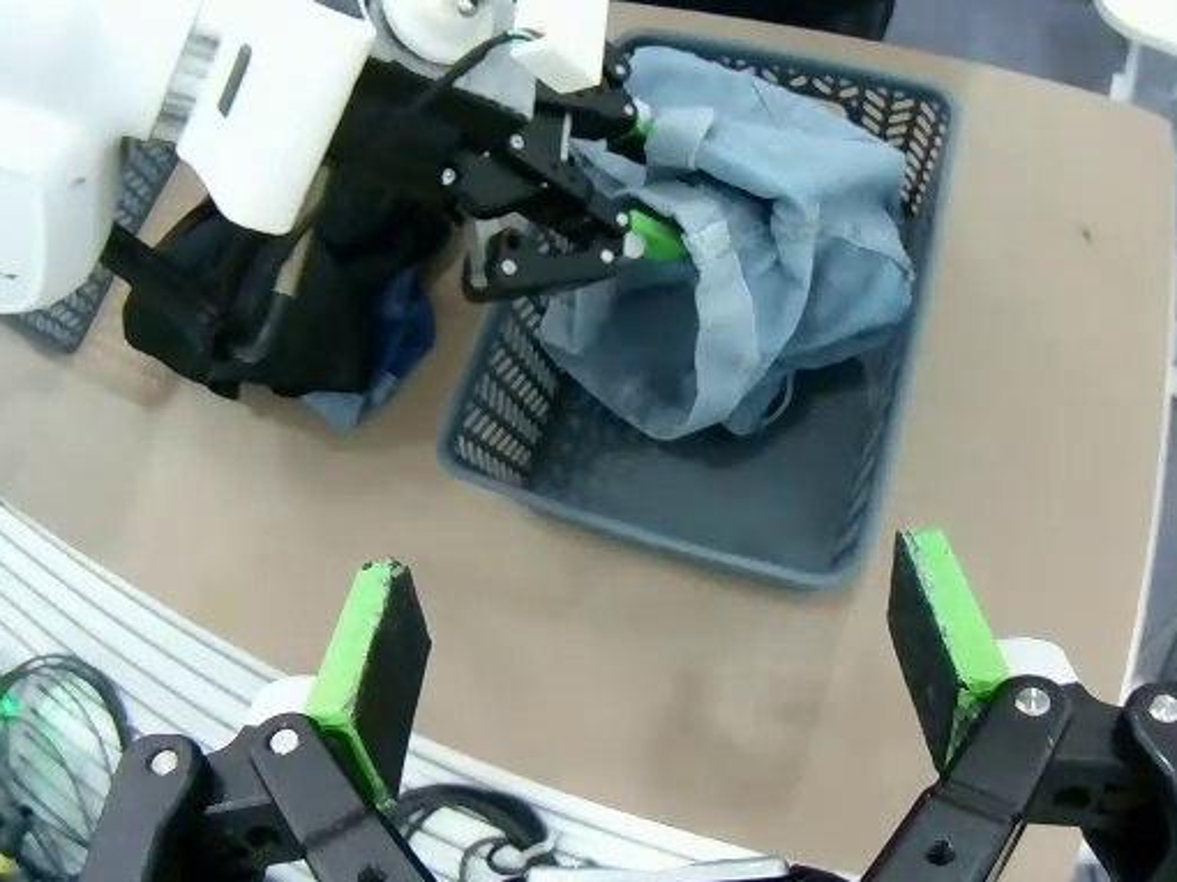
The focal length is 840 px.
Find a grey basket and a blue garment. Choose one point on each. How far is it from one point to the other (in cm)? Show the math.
Grey basket: at (783, 504), depth: about 51.0 cm
Blue garment: at (778, 192), depth: about 35.9 cm
Gap across the image: about 16.3 cm
Depth gap = 51.0 - 35.9 = 15.1 cm
Straight-line distance = sqrt(gap across the image^2 + depth gap^2) = sqrt(16.3^2 + 15.1^2) = 22.2 cm
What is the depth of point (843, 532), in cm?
49.7
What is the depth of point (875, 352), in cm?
54.2
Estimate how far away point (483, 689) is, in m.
0.483
